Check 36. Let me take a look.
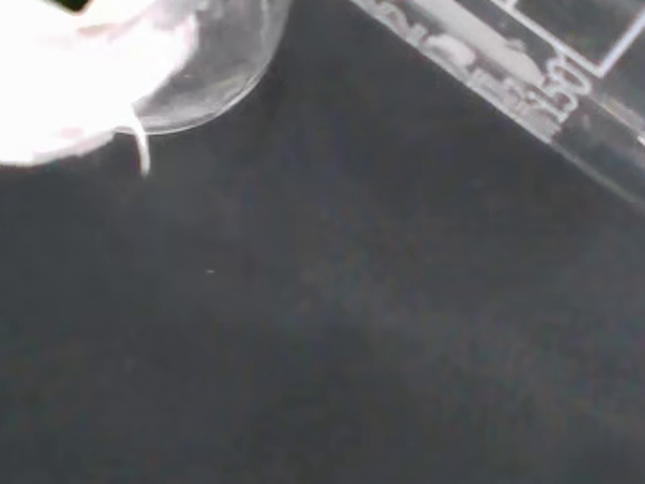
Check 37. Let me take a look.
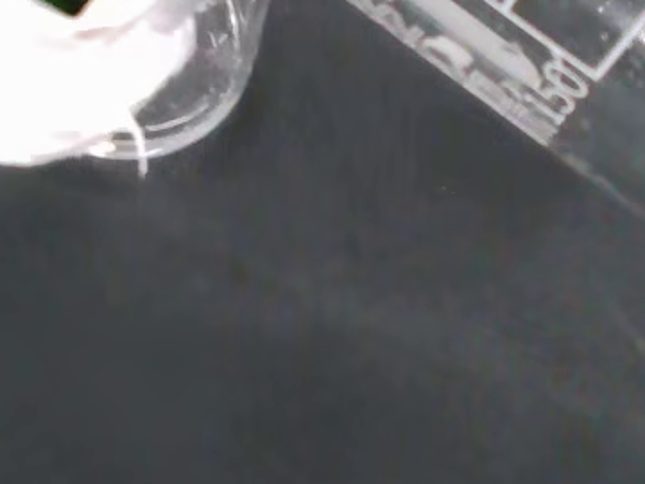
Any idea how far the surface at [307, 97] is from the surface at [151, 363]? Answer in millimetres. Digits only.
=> 80
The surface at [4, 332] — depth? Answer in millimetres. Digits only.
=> 249
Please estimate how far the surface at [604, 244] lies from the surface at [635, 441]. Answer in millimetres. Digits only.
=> 52
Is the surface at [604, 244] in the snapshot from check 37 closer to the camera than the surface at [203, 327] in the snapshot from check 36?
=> no
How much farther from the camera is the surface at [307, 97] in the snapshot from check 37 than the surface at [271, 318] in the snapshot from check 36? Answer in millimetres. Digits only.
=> 42
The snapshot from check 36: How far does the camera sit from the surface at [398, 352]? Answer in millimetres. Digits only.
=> 243
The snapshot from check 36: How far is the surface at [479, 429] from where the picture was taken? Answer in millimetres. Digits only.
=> 242
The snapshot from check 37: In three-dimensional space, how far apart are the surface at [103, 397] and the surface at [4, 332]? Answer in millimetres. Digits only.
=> 27
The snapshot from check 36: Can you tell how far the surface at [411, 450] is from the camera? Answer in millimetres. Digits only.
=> 237
